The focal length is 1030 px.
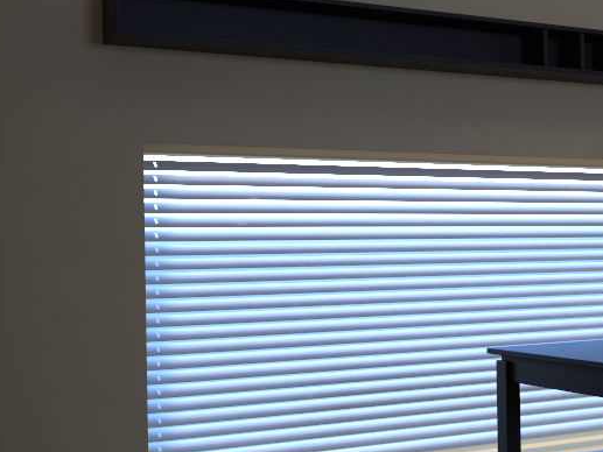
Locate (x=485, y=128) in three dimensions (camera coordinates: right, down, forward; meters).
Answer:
(0.84, -0.45, 4.70)

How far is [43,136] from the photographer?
3886mm

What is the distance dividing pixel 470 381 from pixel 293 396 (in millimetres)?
951

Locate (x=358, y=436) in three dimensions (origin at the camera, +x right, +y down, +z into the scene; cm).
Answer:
(27, 98, 480)

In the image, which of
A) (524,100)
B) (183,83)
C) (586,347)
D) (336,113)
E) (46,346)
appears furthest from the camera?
(524,100)

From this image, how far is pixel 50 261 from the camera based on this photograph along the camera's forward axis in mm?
3881

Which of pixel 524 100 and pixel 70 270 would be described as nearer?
pixel 70 270

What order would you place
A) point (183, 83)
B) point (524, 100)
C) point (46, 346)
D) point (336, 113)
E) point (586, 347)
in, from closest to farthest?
point (586, 347) → point (46, 346) → point (183, 83) → point (336, 113) → point (524, 100)

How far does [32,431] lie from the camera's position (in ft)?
12.6

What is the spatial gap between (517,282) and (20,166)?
99.8 inches

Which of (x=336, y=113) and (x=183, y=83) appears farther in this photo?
(x=336, y=113)

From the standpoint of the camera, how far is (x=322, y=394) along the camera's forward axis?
4.70 m

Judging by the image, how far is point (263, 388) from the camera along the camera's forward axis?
4.57m

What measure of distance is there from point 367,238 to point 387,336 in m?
0.47

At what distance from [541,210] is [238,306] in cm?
172

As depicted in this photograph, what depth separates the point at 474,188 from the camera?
5.07 metres

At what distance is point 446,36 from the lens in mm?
4590

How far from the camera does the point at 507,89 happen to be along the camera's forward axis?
15.6ft

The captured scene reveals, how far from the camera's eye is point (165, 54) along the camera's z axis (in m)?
4.08

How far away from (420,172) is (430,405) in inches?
44.4

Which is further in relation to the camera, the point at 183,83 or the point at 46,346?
the point at 183,83

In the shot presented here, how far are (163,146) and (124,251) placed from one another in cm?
47

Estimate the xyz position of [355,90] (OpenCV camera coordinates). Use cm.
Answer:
(23, -58, 443)
